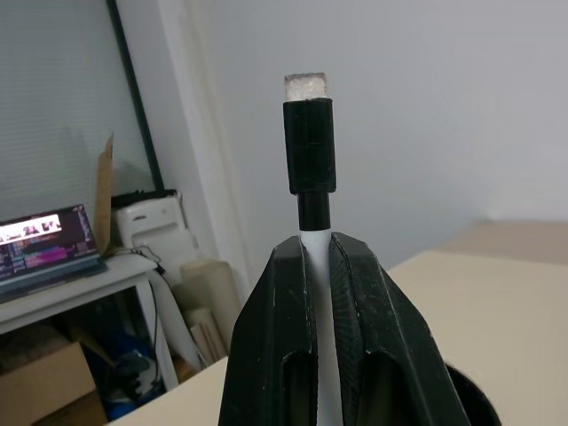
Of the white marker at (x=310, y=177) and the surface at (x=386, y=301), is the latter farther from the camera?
no
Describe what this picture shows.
A black gripper holds a thin white and black marker-like object upright, with a pale tip at the top. Behind it are a light tabletop and a plain pale wall. On the left, a laptop sits on a white desk with a cardboard box and other clutter underneath.
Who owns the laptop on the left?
The photo doesn't show who owns the laptop, so I can't tell.
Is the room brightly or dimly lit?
The room looks rather dim, with soft, muted light.
